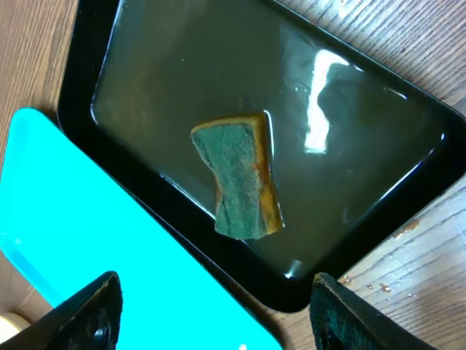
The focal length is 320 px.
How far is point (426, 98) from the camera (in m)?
0.182
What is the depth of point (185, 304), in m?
0.356
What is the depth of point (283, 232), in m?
0.264
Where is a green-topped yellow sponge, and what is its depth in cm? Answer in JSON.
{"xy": [229, 139], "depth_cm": 23.2}
